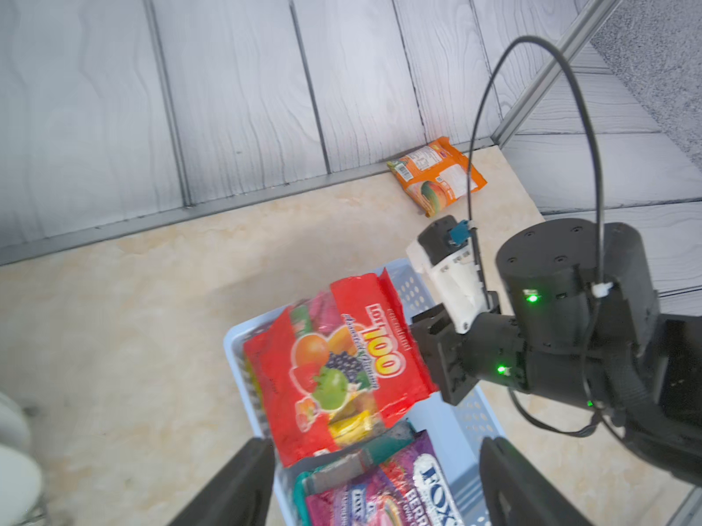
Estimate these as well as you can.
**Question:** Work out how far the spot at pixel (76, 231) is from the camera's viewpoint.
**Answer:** 42.2 cm

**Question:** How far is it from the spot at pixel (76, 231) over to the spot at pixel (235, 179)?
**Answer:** 21.3 cm

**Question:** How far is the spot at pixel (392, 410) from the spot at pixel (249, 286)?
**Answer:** 25.4 cm

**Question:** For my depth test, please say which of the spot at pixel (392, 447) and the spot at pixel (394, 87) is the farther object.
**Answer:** The spot at pixel (394, 87)

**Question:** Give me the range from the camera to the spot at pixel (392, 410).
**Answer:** 29.9 cm

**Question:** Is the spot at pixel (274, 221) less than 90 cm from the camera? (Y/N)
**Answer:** Y

